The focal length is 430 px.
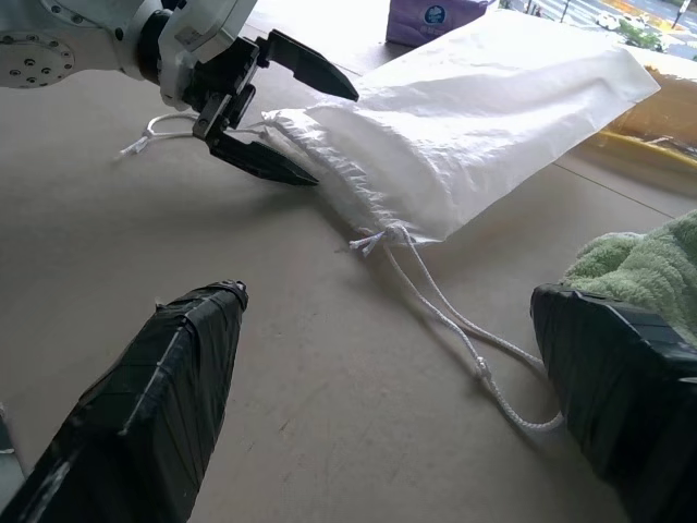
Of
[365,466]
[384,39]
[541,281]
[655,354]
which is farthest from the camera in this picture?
[384,39]

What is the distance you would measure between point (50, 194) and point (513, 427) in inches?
12.79

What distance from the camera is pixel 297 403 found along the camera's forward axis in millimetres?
203

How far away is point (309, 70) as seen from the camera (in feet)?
1.022

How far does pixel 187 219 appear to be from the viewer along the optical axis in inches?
11.60

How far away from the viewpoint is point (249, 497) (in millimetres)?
173

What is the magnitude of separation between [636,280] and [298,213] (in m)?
0.203

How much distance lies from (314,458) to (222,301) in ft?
0.408

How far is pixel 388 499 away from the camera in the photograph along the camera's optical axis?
6.86 inches

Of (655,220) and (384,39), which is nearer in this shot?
(655,220)

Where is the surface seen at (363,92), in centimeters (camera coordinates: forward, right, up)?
(34.3, 1.8, 13.4)

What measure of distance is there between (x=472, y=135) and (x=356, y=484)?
0.232m

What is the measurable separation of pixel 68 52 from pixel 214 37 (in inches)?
3.74

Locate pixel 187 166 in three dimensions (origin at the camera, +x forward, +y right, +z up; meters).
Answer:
(0.340, -0.120, 0.075)

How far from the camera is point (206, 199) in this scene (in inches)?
12.27

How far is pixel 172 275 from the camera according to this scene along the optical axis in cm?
25.6

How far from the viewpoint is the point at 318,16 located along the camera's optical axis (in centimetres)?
64.3

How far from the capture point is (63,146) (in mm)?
344

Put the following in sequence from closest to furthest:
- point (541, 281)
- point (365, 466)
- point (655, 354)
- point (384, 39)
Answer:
point (655, 354) → point (365, 466) → point (541, 281) → point (384, 39)

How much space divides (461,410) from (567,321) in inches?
5.17

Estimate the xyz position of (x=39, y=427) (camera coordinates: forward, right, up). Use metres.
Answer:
(0.191, -0.133, -0.074)
